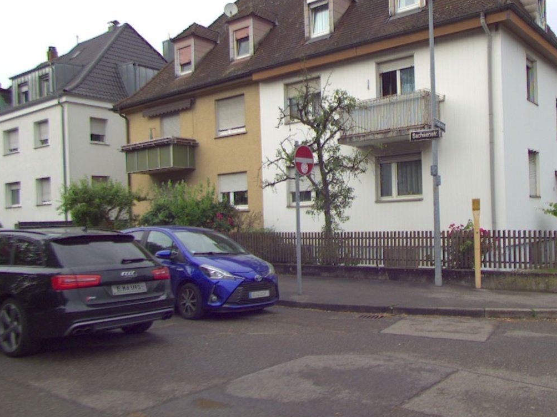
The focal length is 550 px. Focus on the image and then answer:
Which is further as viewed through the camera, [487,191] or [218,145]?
[218,145]

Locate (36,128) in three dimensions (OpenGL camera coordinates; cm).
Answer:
(-1328, 424, -3202)

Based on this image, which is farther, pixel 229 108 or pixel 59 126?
pixel 59 126

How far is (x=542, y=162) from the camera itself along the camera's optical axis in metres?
16.9

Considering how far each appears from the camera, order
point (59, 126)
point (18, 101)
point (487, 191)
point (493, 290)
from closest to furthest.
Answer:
1. point (493, 290)
2. point (487, 191)
3. point (59, 126)
4. point (18, 101)

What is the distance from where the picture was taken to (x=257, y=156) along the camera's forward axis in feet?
67.7

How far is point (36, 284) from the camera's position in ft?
21.0

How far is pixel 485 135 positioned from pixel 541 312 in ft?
23.7

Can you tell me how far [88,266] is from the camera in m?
6.51

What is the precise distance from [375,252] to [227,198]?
1066 centimetres

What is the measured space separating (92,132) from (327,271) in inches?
838

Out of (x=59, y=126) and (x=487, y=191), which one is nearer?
(x=487, y=191)

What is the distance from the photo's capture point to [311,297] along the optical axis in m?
10.5

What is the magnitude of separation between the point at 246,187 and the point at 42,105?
15477mm

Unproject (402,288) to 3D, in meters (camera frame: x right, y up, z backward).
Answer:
(2.56, -1.58, -11.10)

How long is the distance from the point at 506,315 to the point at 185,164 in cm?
1605

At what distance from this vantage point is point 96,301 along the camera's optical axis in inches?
256

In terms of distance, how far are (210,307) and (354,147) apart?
33.3ft

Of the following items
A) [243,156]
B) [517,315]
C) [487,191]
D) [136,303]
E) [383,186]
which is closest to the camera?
[136,303]

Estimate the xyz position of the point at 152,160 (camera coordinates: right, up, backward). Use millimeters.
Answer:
(-5074, 1877, -23035)

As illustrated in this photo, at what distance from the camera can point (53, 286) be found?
246 inches

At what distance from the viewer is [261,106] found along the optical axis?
20.4 m

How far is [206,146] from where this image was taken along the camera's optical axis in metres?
22.5
